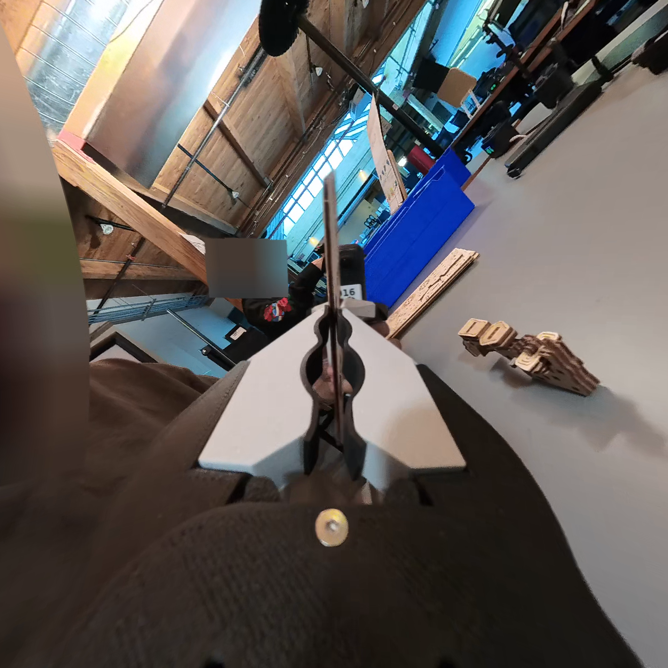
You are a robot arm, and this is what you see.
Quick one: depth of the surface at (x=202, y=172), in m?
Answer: 4.249 m
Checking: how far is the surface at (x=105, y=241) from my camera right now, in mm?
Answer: 3485 mm
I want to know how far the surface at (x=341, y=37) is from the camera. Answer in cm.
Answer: 450.4 cm
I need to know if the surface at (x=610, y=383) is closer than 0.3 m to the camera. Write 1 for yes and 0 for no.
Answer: 1
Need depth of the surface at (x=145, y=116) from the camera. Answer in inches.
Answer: 81.5 in
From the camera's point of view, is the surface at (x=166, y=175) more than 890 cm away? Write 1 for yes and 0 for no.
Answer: 0
